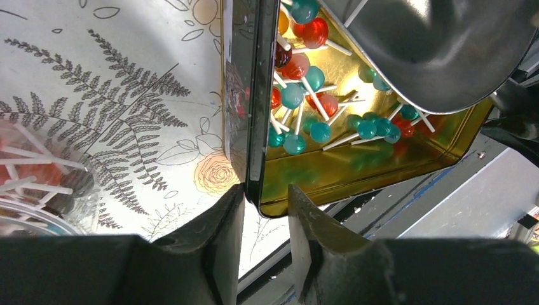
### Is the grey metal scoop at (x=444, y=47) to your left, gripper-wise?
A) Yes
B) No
B

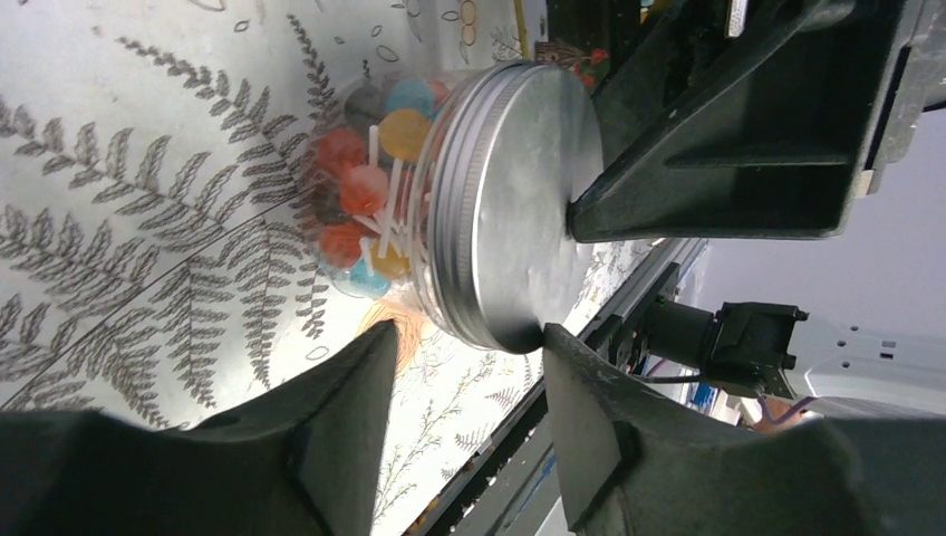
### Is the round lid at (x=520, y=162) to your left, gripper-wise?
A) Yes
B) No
B

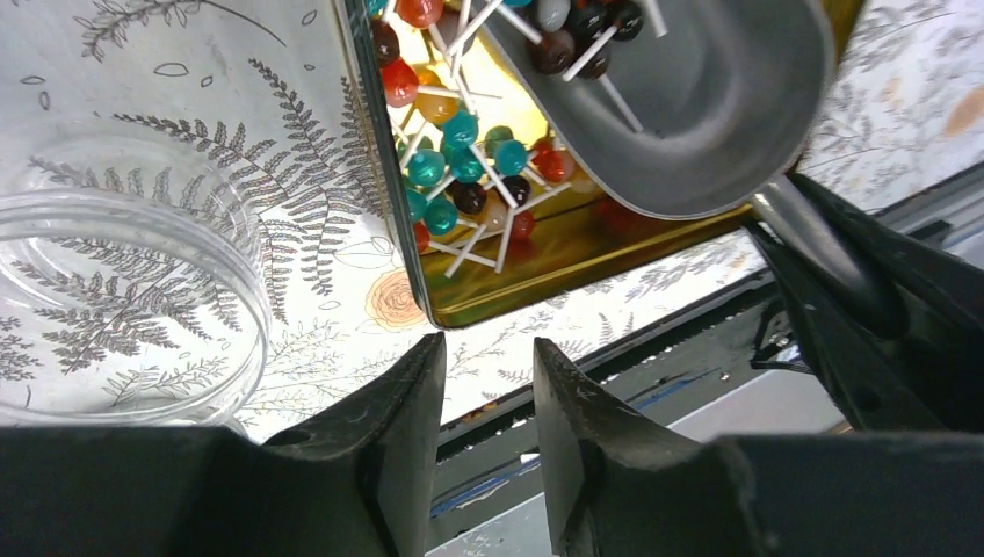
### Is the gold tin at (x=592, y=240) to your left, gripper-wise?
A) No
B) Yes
A

